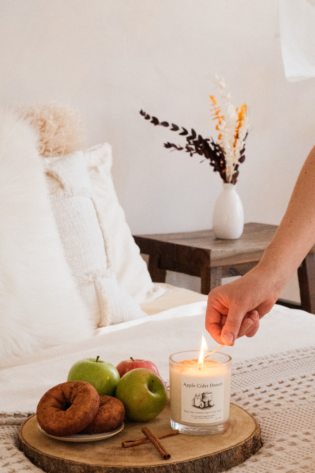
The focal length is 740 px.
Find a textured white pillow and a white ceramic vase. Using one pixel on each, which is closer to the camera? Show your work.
Textured white pillow: pixel (86, 240), depth ~ 156.6 cm
White ceramic vase: pixel (228, 214), depth ~ 209.4 cm
Comparison: 156.6 < 209.4
Closer: textured white pillow
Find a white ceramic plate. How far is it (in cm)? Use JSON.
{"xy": [85, 435], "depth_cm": 95.9}
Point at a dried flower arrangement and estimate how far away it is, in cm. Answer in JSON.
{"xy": [226, 136], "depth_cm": 202.6}
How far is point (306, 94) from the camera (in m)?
2.684
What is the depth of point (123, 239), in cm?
182.1
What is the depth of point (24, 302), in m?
1.335
